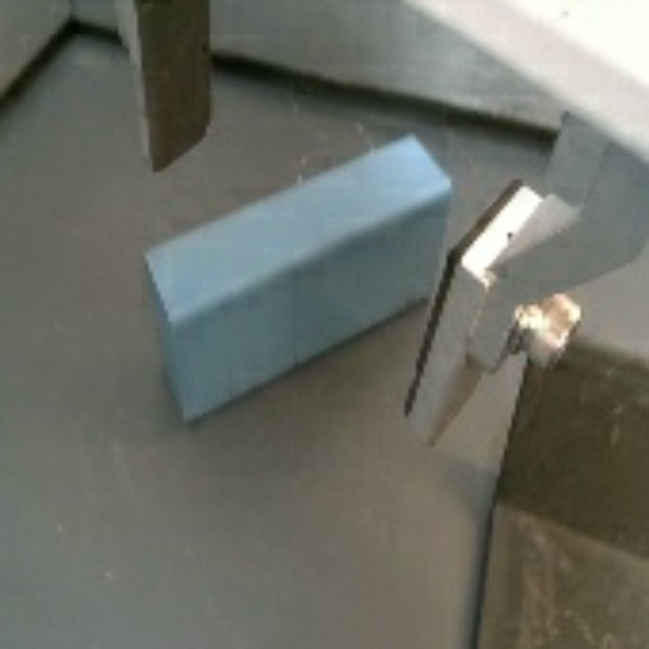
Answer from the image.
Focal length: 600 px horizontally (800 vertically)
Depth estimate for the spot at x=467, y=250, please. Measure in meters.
around 0.112 m

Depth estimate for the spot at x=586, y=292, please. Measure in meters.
around 0.240 m

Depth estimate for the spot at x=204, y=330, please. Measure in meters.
around 0.176 m

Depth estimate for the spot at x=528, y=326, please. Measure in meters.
around 0.115 m

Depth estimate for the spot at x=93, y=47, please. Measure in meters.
around 0.322 m

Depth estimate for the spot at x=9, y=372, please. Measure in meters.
around 0.204 m

